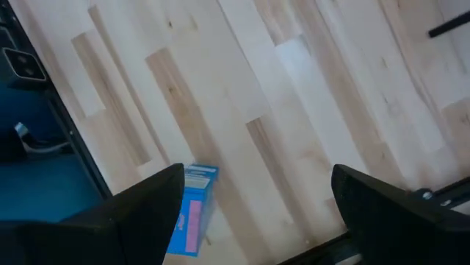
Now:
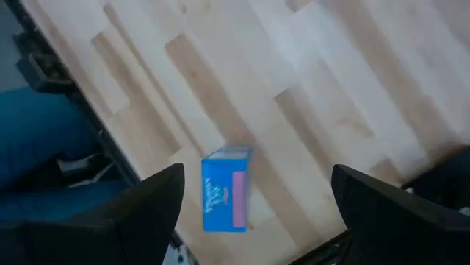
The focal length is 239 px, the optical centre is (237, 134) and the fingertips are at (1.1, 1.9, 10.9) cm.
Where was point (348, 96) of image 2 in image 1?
[315, 131]
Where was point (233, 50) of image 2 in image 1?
[212, 72]
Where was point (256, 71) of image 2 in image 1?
[232, 95]
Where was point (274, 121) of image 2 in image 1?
[243, 146]
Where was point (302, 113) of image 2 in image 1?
[271, 142]
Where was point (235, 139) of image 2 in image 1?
[203, 157]
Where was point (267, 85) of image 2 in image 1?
[240, 110]
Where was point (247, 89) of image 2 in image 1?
[221, 111]
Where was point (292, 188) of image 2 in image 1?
[252, 211]
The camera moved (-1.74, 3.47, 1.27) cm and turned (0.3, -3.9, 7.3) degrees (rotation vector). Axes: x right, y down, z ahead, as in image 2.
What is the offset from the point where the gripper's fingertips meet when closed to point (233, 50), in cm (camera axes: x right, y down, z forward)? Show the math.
In image 1: (212, 72)
Lens distortion: small
With the camera's turn undone = (212, 72) rotated by (-0.3, 3.9, -7.3) degrees = (221, 76)
Disparity in y = 76 − 50 = 26 px
Pixels from centre = 76 − 134 = -58 px
Depth = (focal length × move down − pixels from centre × move ahead) ÷ disparity = (239 × 3.47 − (-58) × 1.27) ÷ 26 = (829.33 − (-73.66)) ÷ 26 = 902.99 ÷ 26 = 34.7 cm
Right of the camera = (x − centre x) × depth ÷ focal length = (233 − 237) × 34.7 ÷ 239 = -0.6 cm
Down from the camera = (y − centre y) × depth ÷ focal length = (50 − 134) × 34.7 ÷ 239 = -12.2 cm
Offset = (right, down, depth) − fingertips = (-0.6, -12.2, 34.7) − (1.1, 1.9, 10.9) = (-1.7, -14.1, 23.8) cm
Between the fingers? no
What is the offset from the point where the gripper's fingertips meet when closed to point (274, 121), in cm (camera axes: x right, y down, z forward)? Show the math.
In image 1: (243, 146)
Lens distortion: small
With the camera's turn undone = (243, 146) rotated by (-0.3, 3.9, -7.3) degrees = (261, 145)
Disparity in y = 145 − 121 = 24 px
Pixels from centre = 145 − 134 = 11 px
Depth = (focal length × move down − pixels from centre × move ahead) ÷ disparity = (239 × 3.47 − 11 × 1.27) ÷ 24 = (829.33 − 13.97) ÷ 24 = 815.36 ÷ 24 = 34.0 cm
Right of the camera = (x − centre x) × depth ÷ focal length = (274 − 237) × 34.0 ÷ 239 = 5.3 cm
Down from the camera = (y − centre y) × depth ÷ focal length = (121 − 134) × 34.0 ÷ 239 = -1.8 cm
Offset = (right, down, depth) − fingertips = (5.3, -1.8, 34.0) − (1.1, 1.9, 10.9) = (4.2, -3.7, 23.1) cm
Between the fingers? no
